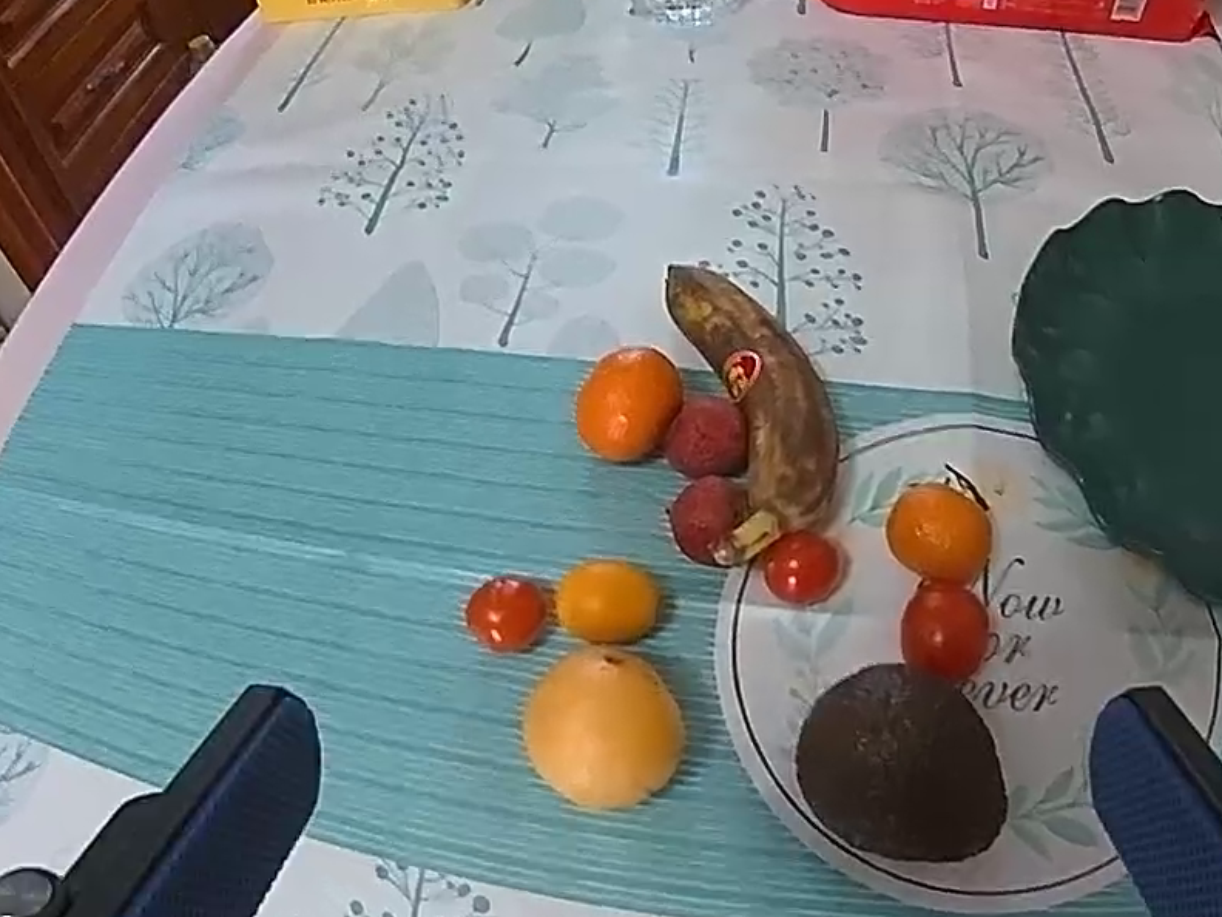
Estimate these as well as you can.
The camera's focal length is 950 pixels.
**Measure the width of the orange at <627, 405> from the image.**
About 3.7cm

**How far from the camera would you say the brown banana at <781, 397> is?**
About 36.7cm

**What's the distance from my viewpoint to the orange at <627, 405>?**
About 37.0cm

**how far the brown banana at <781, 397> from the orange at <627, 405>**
About 6.0cm

